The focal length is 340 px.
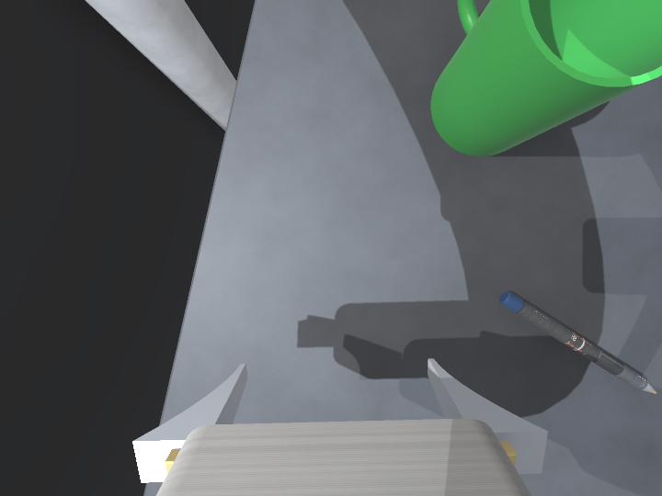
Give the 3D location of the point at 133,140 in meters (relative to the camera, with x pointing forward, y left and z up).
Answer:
(0.499, 0.292, 0.159)

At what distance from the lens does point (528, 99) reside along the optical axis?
150 millimetres

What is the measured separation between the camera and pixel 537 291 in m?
0.244

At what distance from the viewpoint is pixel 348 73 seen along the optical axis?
23.8cm

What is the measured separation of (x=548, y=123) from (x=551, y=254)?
11.3 centimetres

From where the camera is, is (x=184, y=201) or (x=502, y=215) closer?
(x=502, y=215)

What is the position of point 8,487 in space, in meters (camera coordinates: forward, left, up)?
(0.422, 0.404, -0.300)

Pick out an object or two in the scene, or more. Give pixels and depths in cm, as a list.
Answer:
- mug (529, 80): 14.0 cm
- pen (575, 342): 23.4 cm

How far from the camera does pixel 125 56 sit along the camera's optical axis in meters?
0.442

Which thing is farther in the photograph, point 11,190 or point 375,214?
point 11,190

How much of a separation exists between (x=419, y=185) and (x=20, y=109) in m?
0.381

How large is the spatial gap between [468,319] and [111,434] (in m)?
0.717

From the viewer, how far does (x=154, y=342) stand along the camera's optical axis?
723 millimetres

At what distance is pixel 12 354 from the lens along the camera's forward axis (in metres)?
0.381

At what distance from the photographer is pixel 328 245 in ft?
0.800

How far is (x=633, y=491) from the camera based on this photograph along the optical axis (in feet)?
0.819

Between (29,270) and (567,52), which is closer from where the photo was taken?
(567,52)

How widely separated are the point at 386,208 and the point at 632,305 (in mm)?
191
